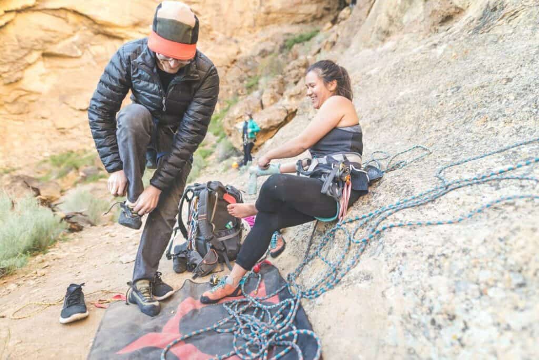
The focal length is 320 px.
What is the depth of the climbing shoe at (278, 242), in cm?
267.4
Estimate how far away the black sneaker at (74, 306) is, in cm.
213.3
